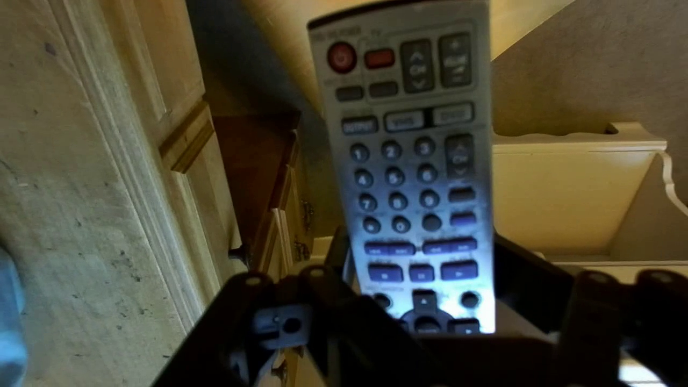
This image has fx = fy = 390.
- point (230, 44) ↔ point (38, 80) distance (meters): 0.729
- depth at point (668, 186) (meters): 0.896
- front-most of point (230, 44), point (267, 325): point (267, 325)
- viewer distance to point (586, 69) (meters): 0.918
